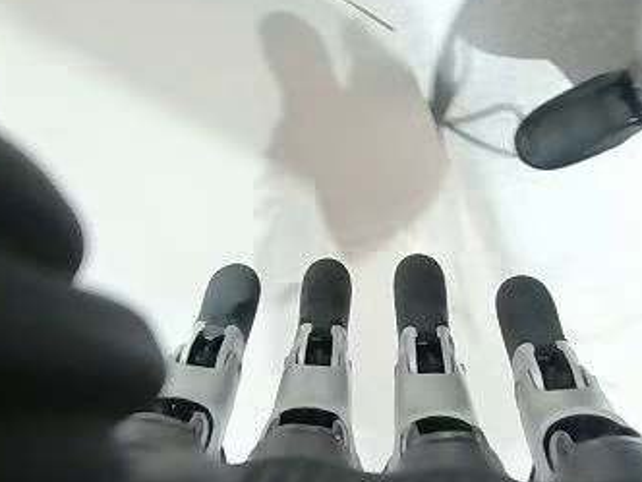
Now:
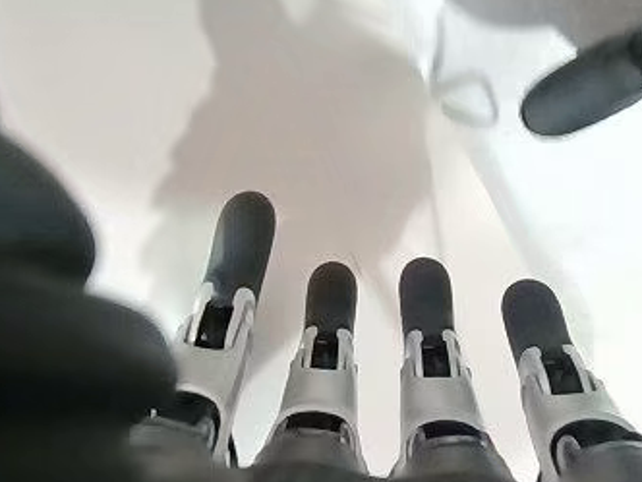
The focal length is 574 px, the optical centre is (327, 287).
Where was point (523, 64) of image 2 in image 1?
[520, 91]
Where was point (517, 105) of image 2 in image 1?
[512, 135]
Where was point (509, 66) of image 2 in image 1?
[507, 91]
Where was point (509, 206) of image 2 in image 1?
[492, 226]
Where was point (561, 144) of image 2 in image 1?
[554, 177]
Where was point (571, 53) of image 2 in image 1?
[566, 87]
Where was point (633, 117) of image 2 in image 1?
[620, 154]
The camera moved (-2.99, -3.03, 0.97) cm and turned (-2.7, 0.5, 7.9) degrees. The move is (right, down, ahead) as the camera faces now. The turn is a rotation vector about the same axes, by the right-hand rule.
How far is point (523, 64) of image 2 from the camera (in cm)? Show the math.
Same point in image 1: (520, 91)
Lens distortion: small
With the camera's turn undone = (520, 91) rotated by (2.7, -0.5, -7.9) degrees = (487, 36)
Disparity in x = 487 - 523 = -36 px
Pixels from centre = 487 - 327 = 160 px
Depth = (focal length * move right - pixels from centre * move ahead) / disparity = (574 * (-2.99) - 160 * 0.97) / (-36) = (-1716.26 - 155.2) / (-36) = -1871.46 / (-36) = 52.0 cm
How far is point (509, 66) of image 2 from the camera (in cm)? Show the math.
Same point in image 1: (507, 91)
Lens distortion: small
With the camera's turn undone = (507, 91) rotated by (2.7, -0.5, -7.9) degrees = (474, 38)
Disparity in x = 474 - 509 = -35 px
Pixels from centre = 474 - 327 = 147 px
Depth = (focal length * move right - pixels from centre * move ahead) / disparity = (574 * (-2.99) - 147 * 0.97) / (-35) = (-1716.26 - 142.59) / (-35) = -1858.85 / (-35) = 53.1 cm
